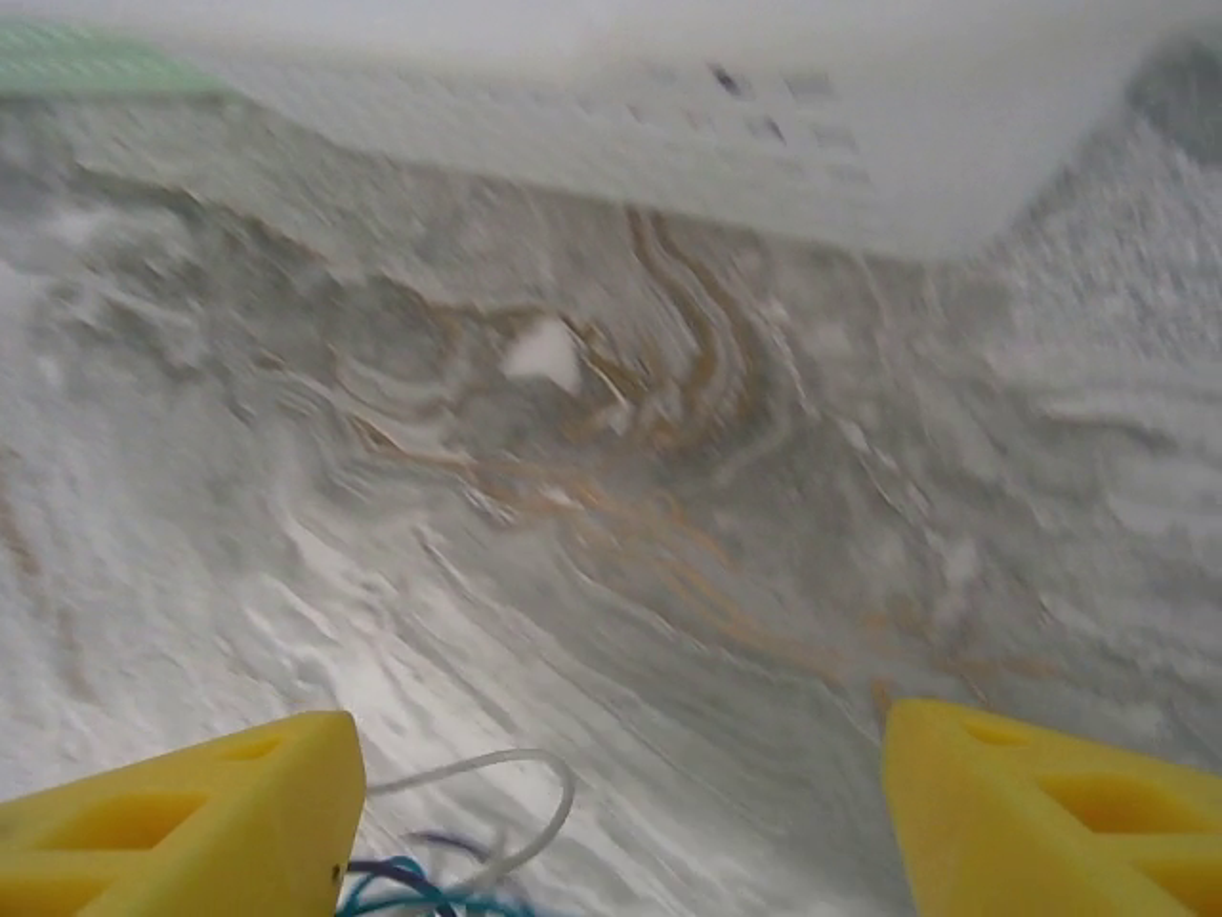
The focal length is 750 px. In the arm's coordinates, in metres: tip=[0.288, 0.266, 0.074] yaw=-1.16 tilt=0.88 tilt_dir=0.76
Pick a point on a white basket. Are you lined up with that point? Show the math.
White basket: pixel (875, 125)
Spot straight below the gripper: (736, 742)
Error right in the picture ≈ 0.041 m
Error up in the picture ≈ 0.069 m
Picture right, in the arm's axes = (cos(yaw), sin(yaw)) = (cos(-1.16), sin(-1.16)) = (0.399, -0.917)
Picture up, in the arm's axes = (-sin(yaw), cos(yaw)) = (0.917, 0.399)
Move = error right · picture right + error up · picture up = 0.041 · (0.399, -0.917) + 0.069 · (0.917, 0.399) = (0.080, -0.010) m
Goal = tip + move = (0.288, 0.266) + (0.080, -0.010) = (0.368, 0.256) m
Distance to move = √(0.080² + (-0.010)²) = 0.081 m
Lined up (within 0.02 m)? 0.081 ≥ 0.02, so no
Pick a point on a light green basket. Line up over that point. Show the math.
Light green basket: pixel (48, 58)
Spot straight below the gripper: (736, 742)
Error right in the picture ≈ -0.233 m
Error up in the picture ≈ 0.246 m
Picture right, in the arm's axes = (cos(yaw), sin(yaw)) = (cos(-1.16), sin(-1.16)) = (0.399, -0.917)
Picture up, in the arm's axes = (-sin(yaw), cos(yaw)) = (0.917, 0.399)
Move = error right · picture right + error up · picture up = -0.233 · (0.399, -0.917) + 0.246 · (0.917, 0.399) = (0.133, 0.312) m
Goal = tip + move = (0.288, 0.266) + (0.133, 0.312) = (0.421, 0.578) m
Distance to move = √(0.133² + 0.312²) = 0.339 m
Lined up to begin with (within 0.02 m)? 0.339 ≥ 0.02, so no
